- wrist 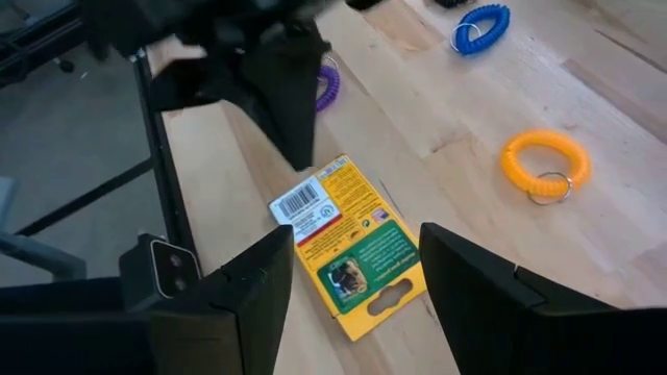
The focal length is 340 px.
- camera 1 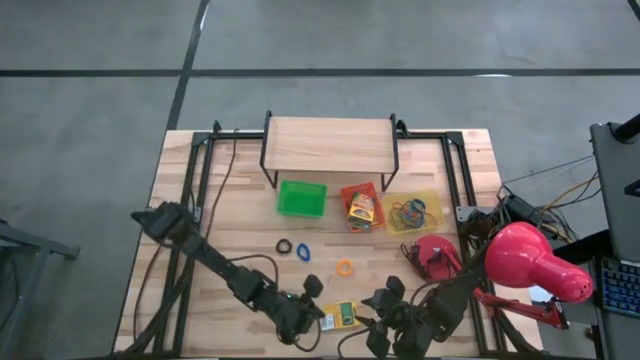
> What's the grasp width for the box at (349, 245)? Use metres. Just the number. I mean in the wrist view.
0.071
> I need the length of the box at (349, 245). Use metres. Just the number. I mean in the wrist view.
0.112
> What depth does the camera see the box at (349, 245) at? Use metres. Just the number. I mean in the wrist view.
0.229
